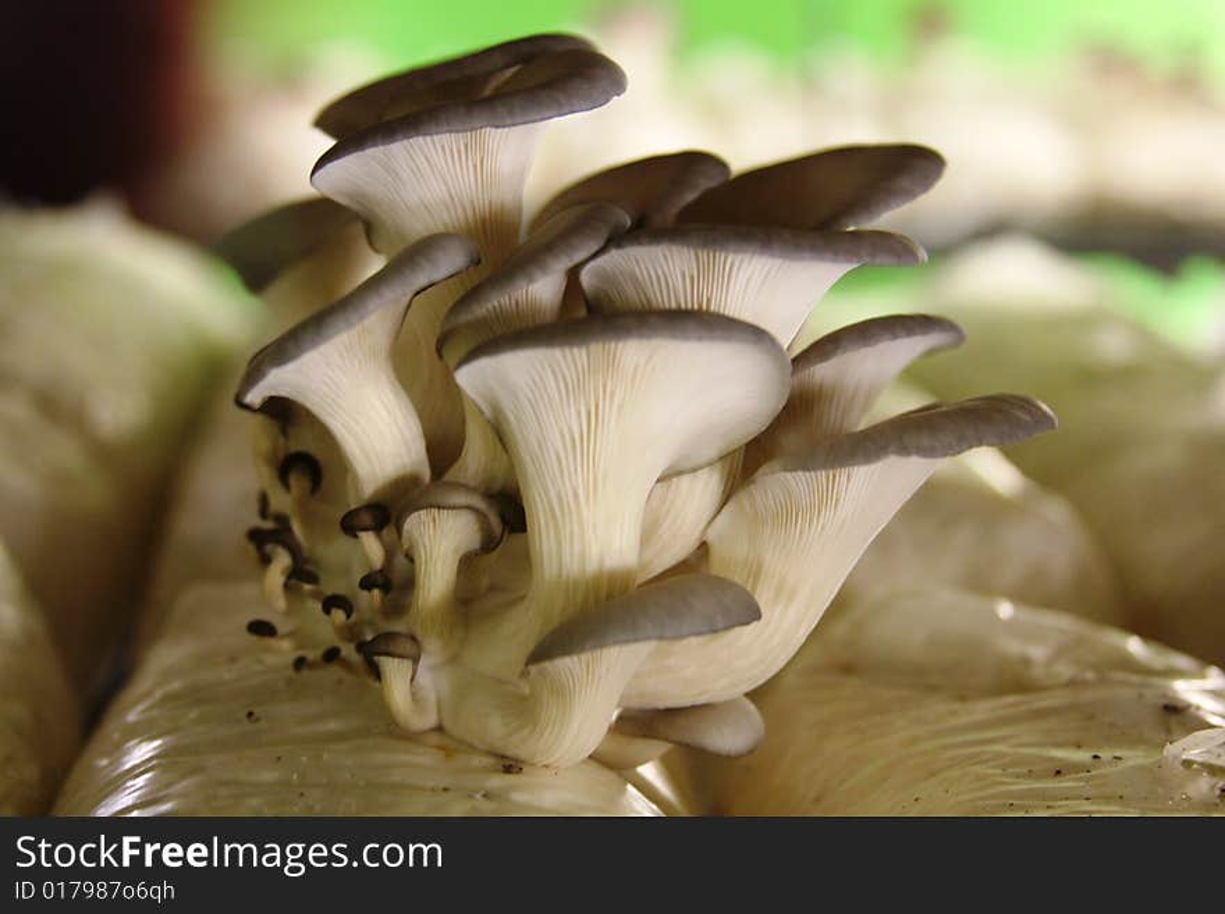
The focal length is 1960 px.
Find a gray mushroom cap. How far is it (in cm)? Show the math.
Position in the image: (500, 103)
Endpoints: (311, 173), (620, 70)
Apparent size = √((620 - 311)² + (173 - 70)²) = 326 px
Physical size ≈ 6.2 cm
Depth = focal length · physical size / apparent size = 1960 · 6.2 / 326 = 37.3 cm
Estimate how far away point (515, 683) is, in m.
0.412
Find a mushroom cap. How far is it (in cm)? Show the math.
Position in the image: (735, 270)
Endpoints: (579, 278), (922, 259)
Apparent size = √((922 - 579)² + (278 - 259)²) = 344 px
Physical size ≈ 6.6 cm
Depth = focal length · physical size / apparent size = 1960 · 6.6 / 344 = 37.6 cm
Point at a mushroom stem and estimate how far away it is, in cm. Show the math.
Position in the image: (439, 575)
Endpoints: (435, 658), (440, 509)
Apparent size = √((440 - 435)² + (658 - 509)²) = 149 px
Physical size ≈ 3.1 cm
Depth = focal length · physical size / apparent size = 1960 · 3.1 / 149 = 40.8 cm
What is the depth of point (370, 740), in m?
0.422
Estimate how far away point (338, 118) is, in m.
0.429
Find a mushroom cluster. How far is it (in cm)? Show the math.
Position in the image: (577, 413)
Endpoints: (220, 246), (1044, 430)
Apparent size = √((1044 - 220)² + (430 - 246)²) = 844 px
Physical size ≈ 17.2 cm
Depth = focal length · physical size / apparent size = 1960 · 17.2 / 844 = 39.9 cm
